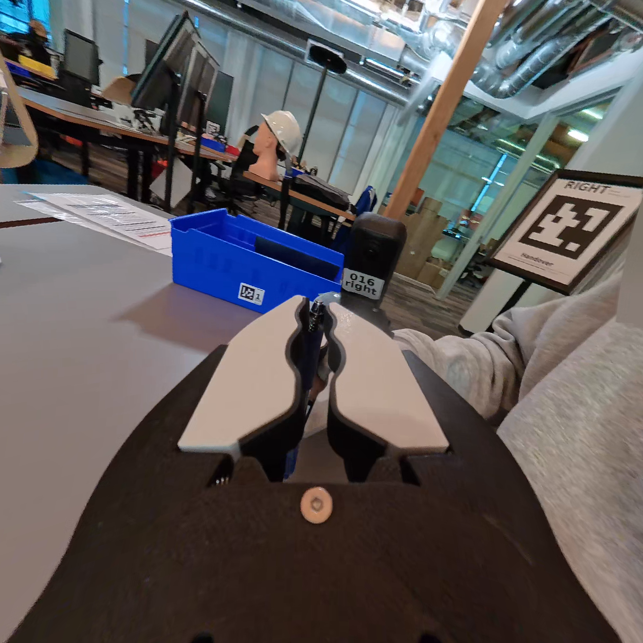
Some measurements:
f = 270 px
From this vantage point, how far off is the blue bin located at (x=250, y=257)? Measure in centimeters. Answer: 40.9cm
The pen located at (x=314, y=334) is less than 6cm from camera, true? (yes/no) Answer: no
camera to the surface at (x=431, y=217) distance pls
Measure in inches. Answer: 169.1in
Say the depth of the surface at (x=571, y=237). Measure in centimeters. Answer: 69.9cm
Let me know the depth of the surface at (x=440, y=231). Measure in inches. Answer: 172.3in
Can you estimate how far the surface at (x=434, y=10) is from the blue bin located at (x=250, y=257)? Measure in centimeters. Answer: 434.9cm
